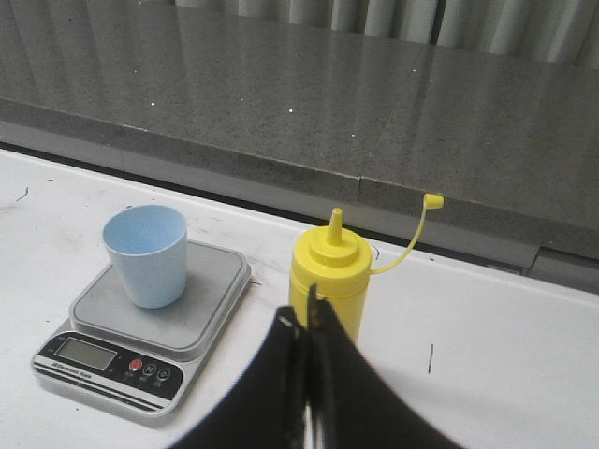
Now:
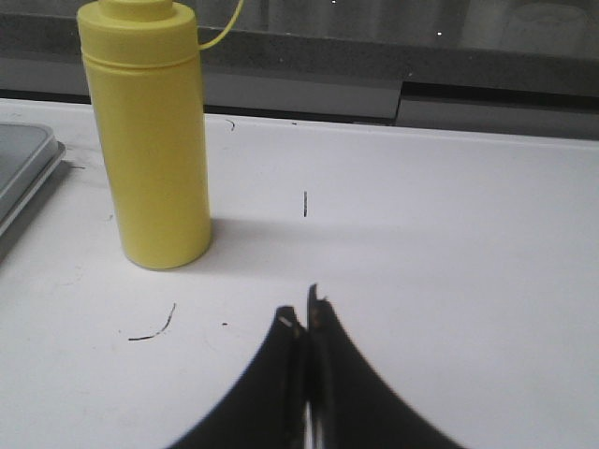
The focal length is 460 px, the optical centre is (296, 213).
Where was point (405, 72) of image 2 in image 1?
[546, 240]
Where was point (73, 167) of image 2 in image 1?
[253, 283]
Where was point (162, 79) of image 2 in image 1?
[340, 298]
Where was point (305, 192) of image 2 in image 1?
[432, 344]
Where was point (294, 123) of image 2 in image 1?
[432, 258]
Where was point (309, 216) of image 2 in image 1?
[432, 373]
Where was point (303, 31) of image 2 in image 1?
[454, 190]
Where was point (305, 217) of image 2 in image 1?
[429, 374]
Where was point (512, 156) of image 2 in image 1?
out of view
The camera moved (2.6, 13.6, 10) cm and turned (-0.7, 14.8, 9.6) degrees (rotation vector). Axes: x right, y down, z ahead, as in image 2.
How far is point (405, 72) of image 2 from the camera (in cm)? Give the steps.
Same point in image 1: (546, 240)
Lens distortion: small
Without the rotation = (546, 240) rotated by (0.7, -14.8, -9.6) degrees = (409, 203)
Parallax in y = 203 − 72 = 131 px
Pixels from centre = 203 − 213 = -10 px
Depth = (focal length × move down − pixels from centre × move ahead) ÷ parallax = (460 × 13.6 − (-10) × 10) ÷ 131 = (6256 − (-100)) ÷ 131 = 6356 ÷ 131 = 48.5 cm
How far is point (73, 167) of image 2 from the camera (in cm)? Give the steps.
Same point in image 1: (253, 283)
Lens distortion: small
Without the rotation = (253, 283) rotated by (0.7, -14.8, -9.6) degrees = (141, 298)
Parallax in y = 298 − 167 = 131 px
Pixels from centre = 298 − 213 = 85 px
Depth = (focal length × move down − pixels from centre × move ahead) ÷ parallax = (460 × 13.6 − 85 × 10) ÷ 131 = (6256 − 850) ÷ 131 = 5406 ÷ 131 = 41.3 cm
